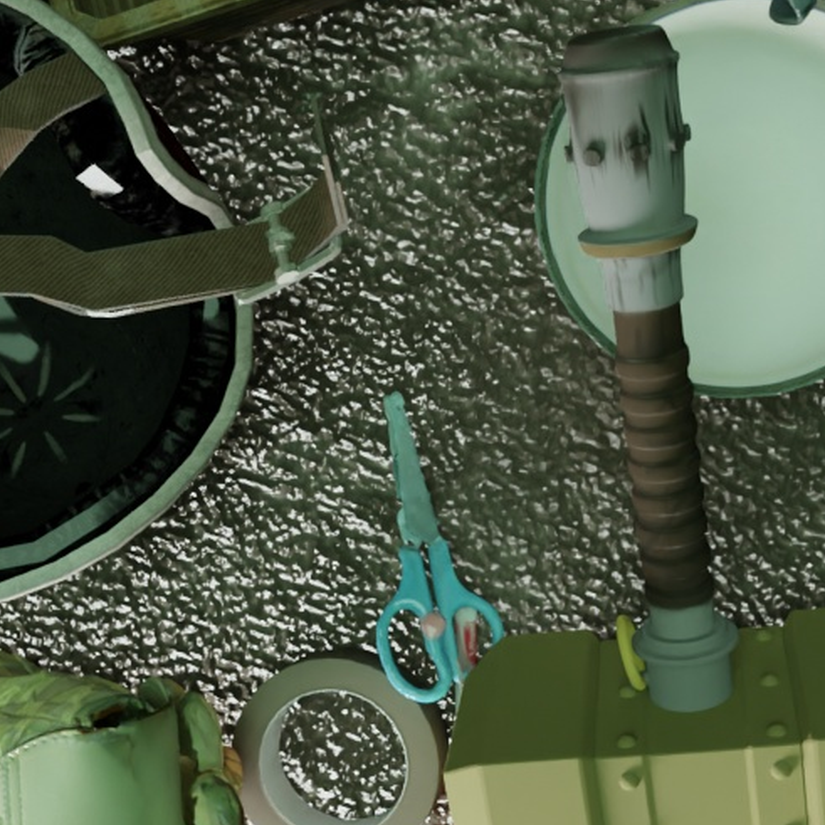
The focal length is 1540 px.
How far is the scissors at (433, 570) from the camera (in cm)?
66.6
